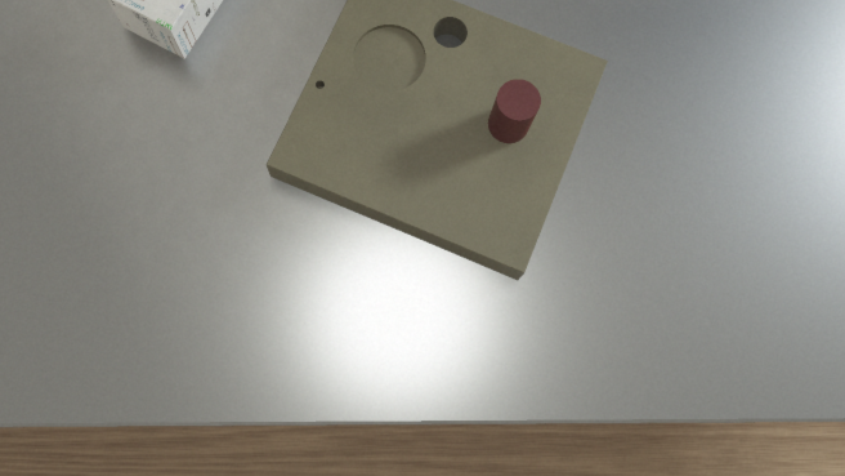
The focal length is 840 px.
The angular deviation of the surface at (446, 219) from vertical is 90 degrees.
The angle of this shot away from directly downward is 14 degrees.
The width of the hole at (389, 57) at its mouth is 4.9 centimeters.
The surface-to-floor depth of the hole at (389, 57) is 0.4 centimeters.
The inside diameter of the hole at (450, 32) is 2.3 centimeters.
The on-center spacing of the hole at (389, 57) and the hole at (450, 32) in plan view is 4.6 centimeters.
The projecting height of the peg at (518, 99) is 4.2 centimeters.
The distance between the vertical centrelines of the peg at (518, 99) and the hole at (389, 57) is 9.2 centimeters.
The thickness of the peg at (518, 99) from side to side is 2.7 centimeters.
